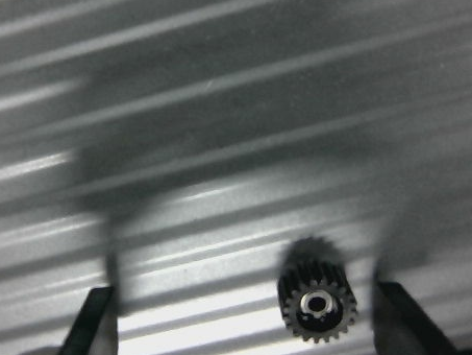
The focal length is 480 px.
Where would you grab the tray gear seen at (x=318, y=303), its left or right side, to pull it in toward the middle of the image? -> Left
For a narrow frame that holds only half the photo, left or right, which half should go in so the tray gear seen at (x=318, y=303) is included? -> Right
